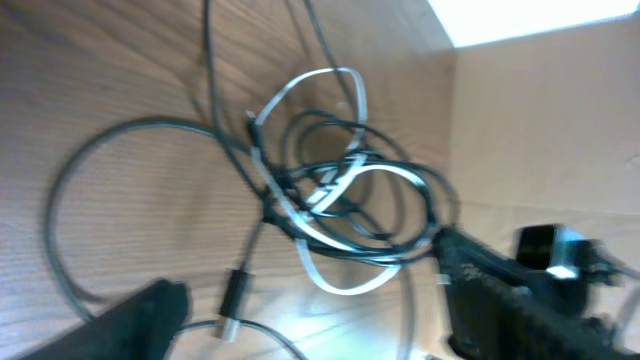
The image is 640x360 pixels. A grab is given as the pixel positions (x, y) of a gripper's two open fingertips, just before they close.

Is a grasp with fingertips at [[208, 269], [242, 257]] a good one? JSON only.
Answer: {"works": false, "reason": "slips"}

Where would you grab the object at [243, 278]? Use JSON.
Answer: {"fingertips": [[200, 320], [248, 300]]}

